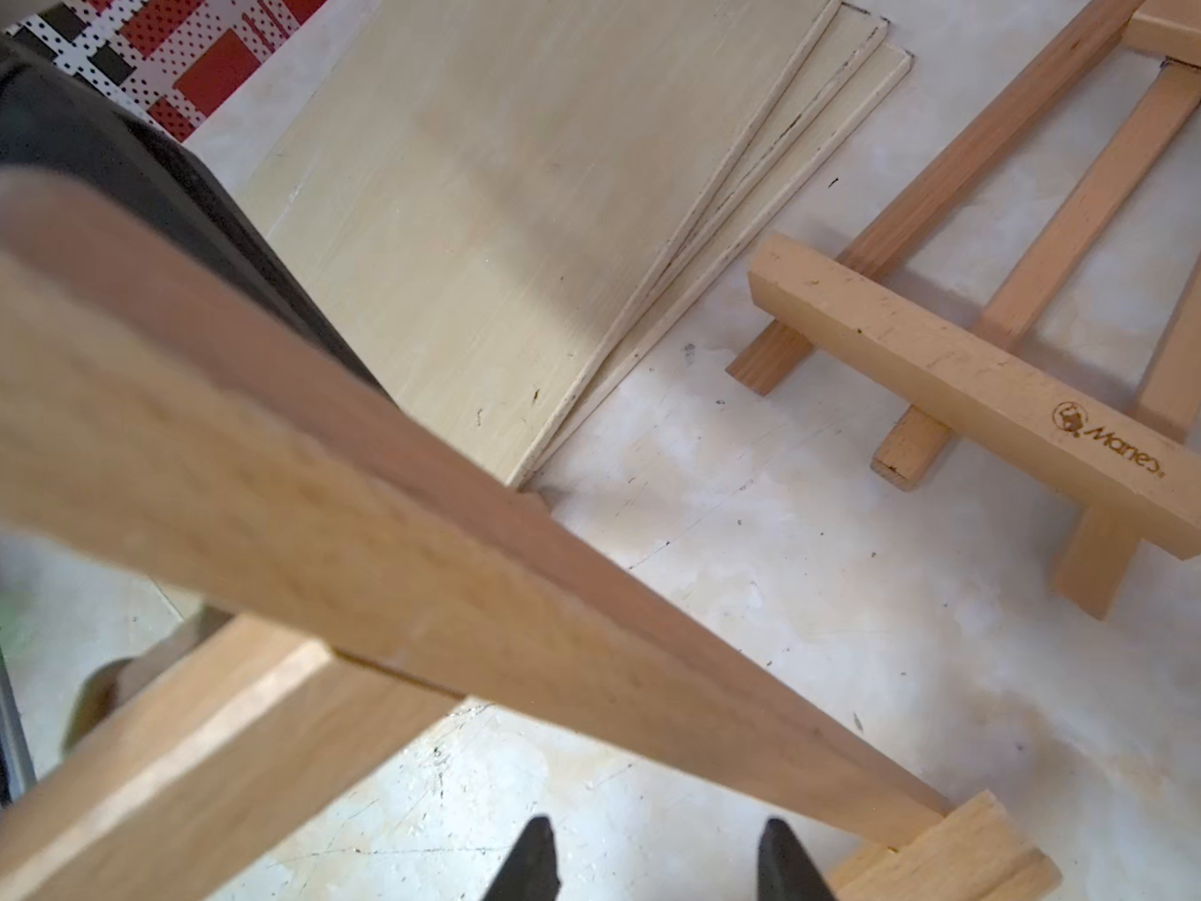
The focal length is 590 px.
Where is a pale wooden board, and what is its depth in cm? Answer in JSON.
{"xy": [876, 78], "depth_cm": 31.4}
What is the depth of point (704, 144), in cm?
31.0
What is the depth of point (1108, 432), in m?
0.201
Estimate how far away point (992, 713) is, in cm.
23.1
